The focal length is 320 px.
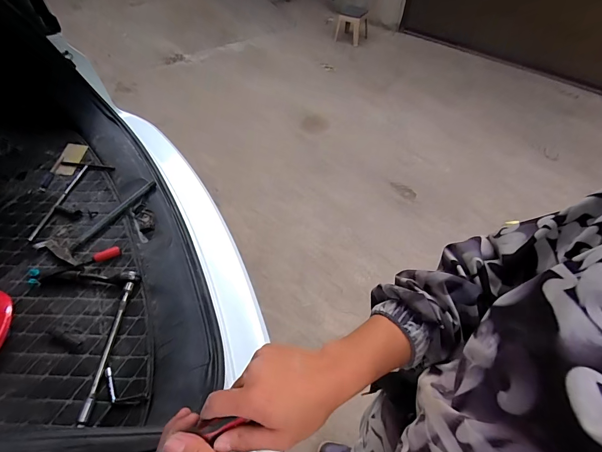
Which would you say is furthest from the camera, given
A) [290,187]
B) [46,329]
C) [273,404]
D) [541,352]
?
[290,187]

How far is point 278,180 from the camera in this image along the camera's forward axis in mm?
2114

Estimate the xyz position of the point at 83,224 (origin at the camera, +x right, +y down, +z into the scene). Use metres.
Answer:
(-0.605, -0.005, 0.899)

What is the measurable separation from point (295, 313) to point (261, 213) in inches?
25.38

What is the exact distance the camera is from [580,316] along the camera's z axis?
0.200 metres

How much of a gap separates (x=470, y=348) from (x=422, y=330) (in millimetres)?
64

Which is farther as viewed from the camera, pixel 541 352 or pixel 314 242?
pixel 314 242

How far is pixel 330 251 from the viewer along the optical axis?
1774 mm

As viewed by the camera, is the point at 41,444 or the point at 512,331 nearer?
the point at 512,331

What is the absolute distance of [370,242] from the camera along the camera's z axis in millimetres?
1866

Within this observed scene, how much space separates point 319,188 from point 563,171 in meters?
1.522

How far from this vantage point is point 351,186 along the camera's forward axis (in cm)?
211.0

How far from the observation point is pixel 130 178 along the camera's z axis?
0.980m

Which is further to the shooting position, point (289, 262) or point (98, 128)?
point (289, 262)

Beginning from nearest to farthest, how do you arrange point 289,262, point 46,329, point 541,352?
point 541,352 → point 46,329 → point 289,262

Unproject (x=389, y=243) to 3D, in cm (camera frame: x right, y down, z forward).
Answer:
(50.9, 9.8, 185.5)

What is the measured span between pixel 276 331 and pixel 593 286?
4.555 feet

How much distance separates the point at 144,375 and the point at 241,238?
44.99 inches

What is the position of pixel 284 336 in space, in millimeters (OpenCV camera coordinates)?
(-76, 504, 1480)

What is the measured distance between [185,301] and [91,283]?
0.244 meters

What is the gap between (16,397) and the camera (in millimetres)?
618

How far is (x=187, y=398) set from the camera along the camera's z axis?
554 millimetres

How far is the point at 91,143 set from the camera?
112.1 cm
